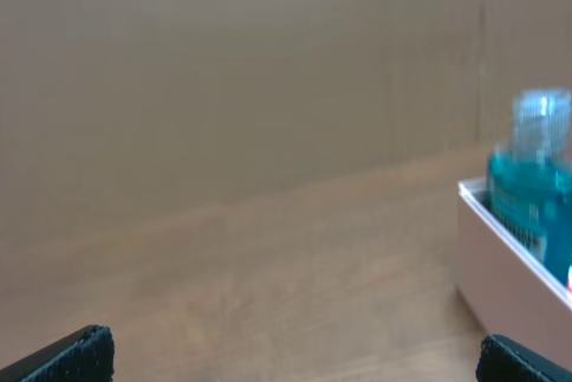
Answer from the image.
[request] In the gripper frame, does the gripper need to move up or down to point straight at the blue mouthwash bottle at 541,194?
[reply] down
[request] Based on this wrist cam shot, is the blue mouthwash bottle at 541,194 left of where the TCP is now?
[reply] No.
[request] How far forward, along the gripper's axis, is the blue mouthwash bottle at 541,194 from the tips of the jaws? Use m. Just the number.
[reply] 0.147
